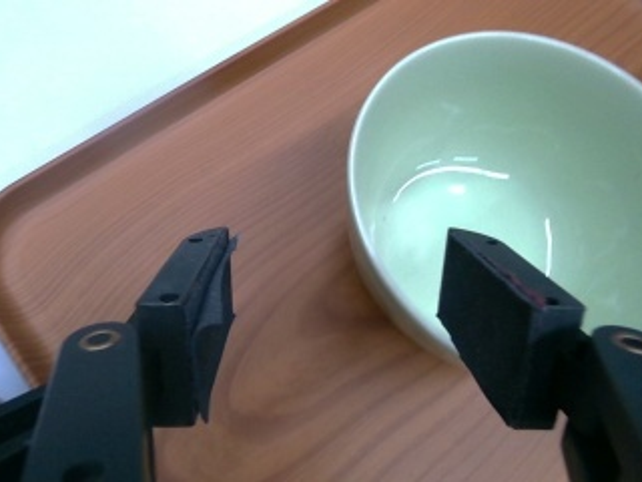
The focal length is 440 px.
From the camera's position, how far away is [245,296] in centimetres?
17.6

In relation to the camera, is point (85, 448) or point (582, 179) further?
point (582, 179)

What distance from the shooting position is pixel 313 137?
20.7 cm

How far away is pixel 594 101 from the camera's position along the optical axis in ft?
0.541

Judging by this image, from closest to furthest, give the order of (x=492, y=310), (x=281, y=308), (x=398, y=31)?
(x=492, y=310) → (x=281, y=308) → (x=398, y=31)

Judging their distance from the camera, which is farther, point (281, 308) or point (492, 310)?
point (281, 308)

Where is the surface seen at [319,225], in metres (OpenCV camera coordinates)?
(-0.001, -0.007, 0.192)

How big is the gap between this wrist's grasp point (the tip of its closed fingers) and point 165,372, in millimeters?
53

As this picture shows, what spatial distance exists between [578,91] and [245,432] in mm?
176

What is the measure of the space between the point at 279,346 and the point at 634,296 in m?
0.128

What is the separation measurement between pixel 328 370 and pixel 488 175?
110 millimetres

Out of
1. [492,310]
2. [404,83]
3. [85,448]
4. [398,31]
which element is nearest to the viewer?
[85,448]

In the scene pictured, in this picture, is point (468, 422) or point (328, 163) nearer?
point (468, 422)

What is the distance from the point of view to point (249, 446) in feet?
0.518

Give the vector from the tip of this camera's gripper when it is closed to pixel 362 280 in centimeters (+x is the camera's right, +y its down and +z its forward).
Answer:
(1.4, 0.9, 7.3)

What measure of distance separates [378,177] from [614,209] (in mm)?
90

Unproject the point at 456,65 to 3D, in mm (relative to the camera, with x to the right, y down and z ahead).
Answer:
(49, -64, 162)

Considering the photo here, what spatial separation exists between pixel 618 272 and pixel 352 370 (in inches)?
4.17

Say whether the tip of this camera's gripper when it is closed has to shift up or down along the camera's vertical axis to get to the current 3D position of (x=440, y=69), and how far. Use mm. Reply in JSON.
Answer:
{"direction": "up", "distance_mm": 70}

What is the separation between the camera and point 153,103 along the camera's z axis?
7.37 inches

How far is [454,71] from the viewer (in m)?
0.163

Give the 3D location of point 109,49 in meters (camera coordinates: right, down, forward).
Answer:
(-0.104, -0.094, 0.207)

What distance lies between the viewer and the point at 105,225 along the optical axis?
176 millimetres

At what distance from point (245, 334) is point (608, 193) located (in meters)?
0.151

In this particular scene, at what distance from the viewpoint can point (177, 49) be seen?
0.214m

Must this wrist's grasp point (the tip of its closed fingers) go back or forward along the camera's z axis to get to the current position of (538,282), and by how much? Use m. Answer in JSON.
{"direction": "back", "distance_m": 0.034}

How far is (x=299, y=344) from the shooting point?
173mm
